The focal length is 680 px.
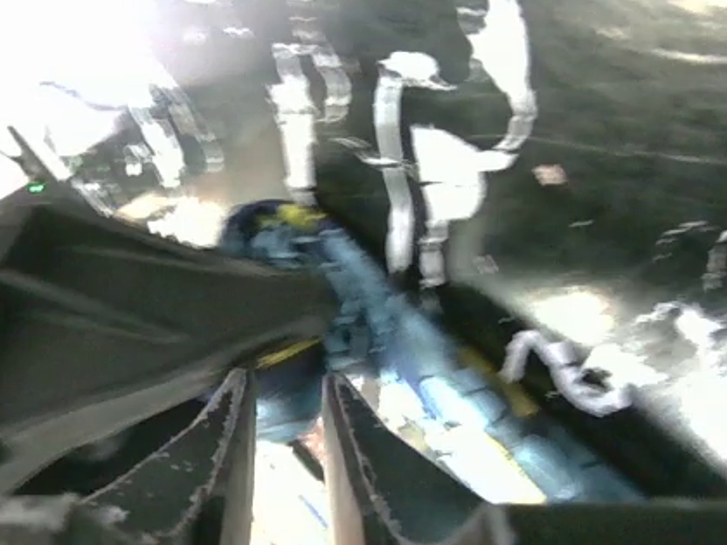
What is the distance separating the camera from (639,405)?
113 millimetres

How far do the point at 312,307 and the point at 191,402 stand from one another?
41 mm

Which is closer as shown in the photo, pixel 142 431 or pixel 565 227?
pixel 565 227

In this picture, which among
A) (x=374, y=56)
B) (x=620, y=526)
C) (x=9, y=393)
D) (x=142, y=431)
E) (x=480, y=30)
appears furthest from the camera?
(x=142, y=431)

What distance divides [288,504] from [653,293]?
1.476ft

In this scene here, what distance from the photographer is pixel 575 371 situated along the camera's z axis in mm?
121

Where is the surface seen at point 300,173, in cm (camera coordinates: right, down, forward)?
(-1.6, -2.4, 16.4)

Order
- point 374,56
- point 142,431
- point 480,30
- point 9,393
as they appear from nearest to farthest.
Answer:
point 480,30 < point 374,56 < point 9,393 < point 142,431

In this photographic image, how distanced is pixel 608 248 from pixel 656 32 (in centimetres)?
3.2

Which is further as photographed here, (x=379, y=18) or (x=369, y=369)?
(x=369, y=369)

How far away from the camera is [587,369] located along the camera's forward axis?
118 mm

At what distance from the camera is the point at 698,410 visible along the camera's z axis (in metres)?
0.10

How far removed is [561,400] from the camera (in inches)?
5.12

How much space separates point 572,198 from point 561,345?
3.2 centimetres

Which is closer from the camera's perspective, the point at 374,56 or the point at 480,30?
the point at 480,30

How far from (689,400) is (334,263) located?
0.09 m

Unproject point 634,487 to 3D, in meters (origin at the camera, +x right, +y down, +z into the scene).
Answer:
(0.049, 0.039, 0.127)

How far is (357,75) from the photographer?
12.1 centimetres

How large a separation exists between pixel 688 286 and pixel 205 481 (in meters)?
0.07

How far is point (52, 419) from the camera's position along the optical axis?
5.46 inches

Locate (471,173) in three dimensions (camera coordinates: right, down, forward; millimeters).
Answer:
(17, -16, 112)

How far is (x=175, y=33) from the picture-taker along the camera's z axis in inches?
6.87

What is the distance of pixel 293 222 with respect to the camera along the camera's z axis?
0.573 ft
